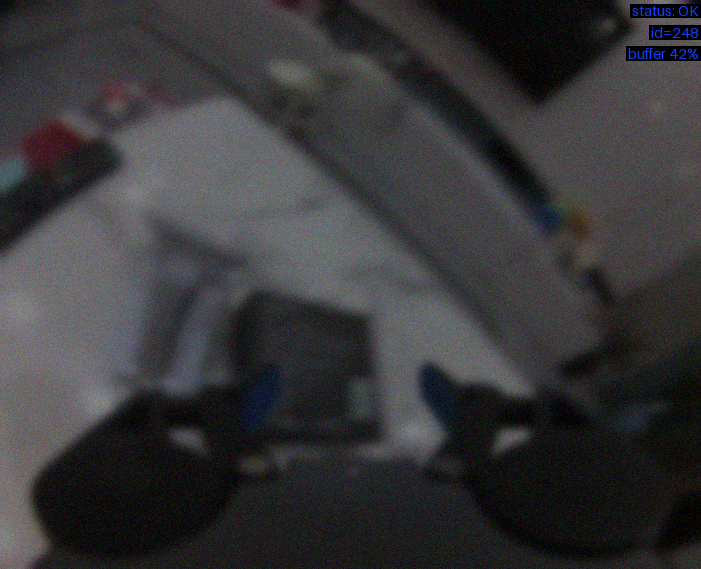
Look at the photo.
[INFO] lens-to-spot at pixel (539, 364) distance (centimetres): 143.2
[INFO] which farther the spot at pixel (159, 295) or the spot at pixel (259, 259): spot at pixel (259, 259)
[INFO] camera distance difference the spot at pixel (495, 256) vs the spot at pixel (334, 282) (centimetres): 103.7
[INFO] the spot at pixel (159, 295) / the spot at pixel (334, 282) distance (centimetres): 18.1
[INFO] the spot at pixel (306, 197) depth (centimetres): 34.7
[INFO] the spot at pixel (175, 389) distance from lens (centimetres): 17.6
